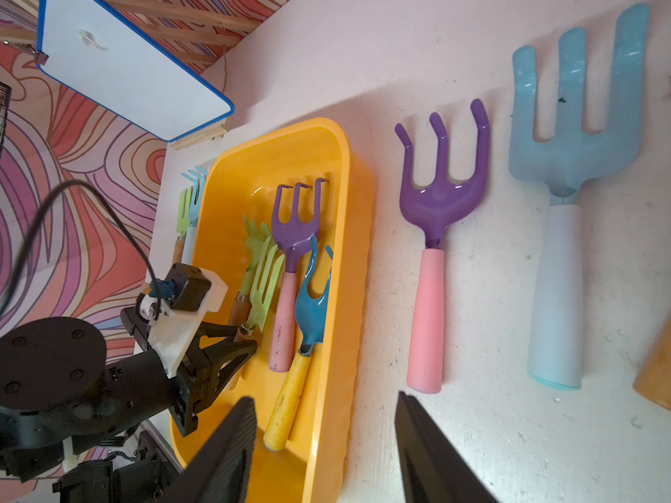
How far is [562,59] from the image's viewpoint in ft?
0.639

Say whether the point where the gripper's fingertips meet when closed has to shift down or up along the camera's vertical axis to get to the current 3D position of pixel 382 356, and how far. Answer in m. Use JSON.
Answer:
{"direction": "down", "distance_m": 0.039}

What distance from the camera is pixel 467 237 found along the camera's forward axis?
0.228 m

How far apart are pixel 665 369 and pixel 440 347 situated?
0.112 m

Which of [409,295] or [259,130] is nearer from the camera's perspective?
[409,295]

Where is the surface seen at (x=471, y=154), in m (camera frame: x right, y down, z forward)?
(0.113, -0.076, 0.237)

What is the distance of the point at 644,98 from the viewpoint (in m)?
0.178

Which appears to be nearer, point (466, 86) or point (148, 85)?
point (466, 86)

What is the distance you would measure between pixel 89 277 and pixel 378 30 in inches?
29.68

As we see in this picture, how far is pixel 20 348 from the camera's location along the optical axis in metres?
0.175

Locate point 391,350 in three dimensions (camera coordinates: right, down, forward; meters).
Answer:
(0.050, 0.083, 0.253)

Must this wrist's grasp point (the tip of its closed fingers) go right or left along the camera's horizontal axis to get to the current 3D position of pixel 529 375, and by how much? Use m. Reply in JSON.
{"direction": "right", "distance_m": 0.122}

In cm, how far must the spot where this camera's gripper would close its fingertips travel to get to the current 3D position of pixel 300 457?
25.5

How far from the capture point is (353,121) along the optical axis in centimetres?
32.4

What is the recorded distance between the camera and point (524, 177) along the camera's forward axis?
20.4cm

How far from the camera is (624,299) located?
0.170m

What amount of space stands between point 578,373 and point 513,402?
46 mm

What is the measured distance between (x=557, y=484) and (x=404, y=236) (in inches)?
7.29

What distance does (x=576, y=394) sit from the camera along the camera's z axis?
176 mm

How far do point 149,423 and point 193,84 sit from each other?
1.852 feet

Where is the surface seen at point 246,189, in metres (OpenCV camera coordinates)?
(-0.133, -0.086, 0.416)

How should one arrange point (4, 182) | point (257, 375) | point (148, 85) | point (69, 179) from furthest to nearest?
point (69, 179) > point (4, 182) > point (148, 85) > point (257, 375)

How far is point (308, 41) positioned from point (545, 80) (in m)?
0.319

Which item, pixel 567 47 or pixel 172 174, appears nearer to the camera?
pixel 567 47

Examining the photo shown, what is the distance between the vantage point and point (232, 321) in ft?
1.285

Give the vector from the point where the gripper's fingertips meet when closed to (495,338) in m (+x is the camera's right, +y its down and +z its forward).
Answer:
(0.117, 0.009, 0.111)

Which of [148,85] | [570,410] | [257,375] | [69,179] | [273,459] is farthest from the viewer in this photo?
[69,179]
